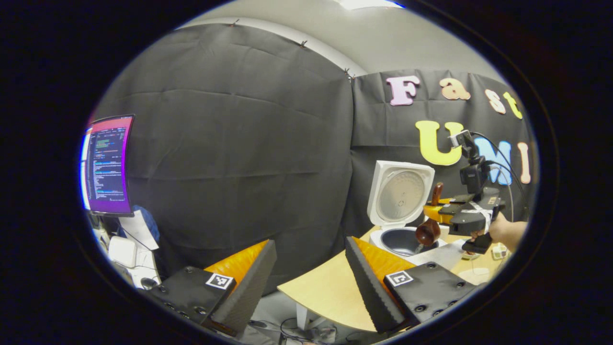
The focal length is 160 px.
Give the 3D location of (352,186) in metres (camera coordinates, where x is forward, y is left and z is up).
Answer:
(1.203, -0.367, -0.108)

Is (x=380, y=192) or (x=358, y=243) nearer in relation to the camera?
(x=358, y=243)

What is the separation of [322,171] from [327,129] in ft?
1.127

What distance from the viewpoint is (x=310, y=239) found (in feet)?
3.313

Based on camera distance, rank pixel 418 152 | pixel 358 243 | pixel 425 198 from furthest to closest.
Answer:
pixel 418 152 → pixel 425 198 → pixel 358 243

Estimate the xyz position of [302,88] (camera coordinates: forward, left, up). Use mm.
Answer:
(852, 31, 633)

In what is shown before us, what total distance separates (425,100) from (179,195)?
1.625 meters

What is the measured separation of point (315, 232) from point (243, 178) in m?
0.687

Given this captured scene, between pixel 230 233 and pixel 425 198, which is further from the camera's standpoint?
pixel 230 233

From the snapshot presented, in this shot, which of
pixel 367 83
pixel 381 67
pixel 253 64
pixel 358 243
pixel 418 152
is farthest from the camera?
pixel 381 67

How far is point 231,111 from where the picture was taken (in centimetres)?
57.7

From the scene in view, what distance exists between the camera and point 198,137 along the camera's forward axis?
498 mm

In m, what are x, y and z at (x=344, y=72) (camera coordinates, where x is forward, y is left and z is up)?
(1.226, -0.392, 1.216)

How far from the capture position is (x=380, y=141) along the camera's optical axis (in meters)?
1.063

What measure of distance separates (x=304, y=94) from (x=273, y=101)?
0.859 feet

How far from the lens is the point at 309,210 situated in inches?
38.56

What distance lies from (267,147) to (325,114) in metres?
0.544

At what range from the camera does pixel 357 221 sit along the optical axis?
1146 millimetres

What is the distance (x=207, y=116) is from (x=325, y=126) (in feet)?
2.486

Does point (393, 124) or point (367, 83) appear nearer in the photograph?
point (393, 124)

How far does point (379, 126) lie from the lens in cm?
107.5

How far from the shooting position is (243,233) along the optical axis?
0.685 metres

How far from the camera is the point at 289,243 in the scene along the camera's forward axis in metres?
0.899
